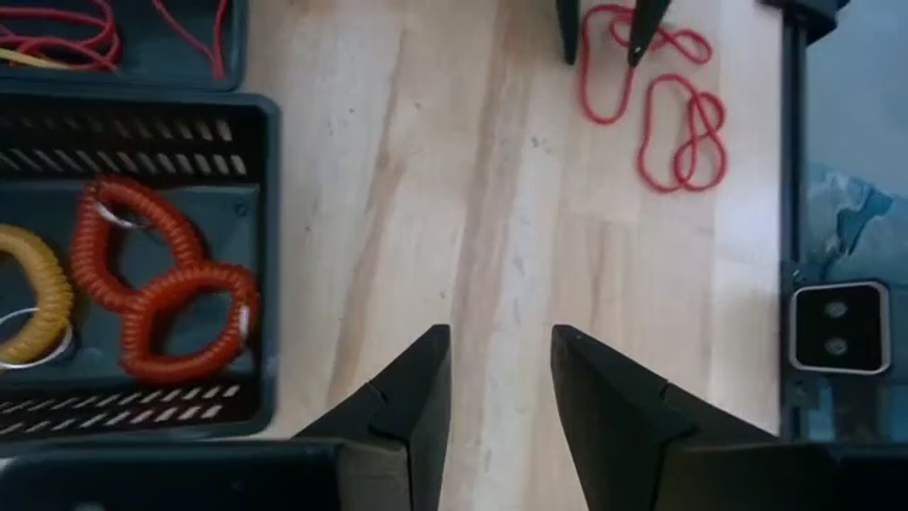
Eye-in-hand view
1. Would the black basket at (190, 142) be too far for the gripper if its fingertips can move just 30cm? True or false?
false
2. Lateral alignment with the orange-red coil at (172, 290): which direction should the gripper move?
left
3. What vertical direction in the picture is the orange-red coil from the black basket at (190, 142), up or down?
down
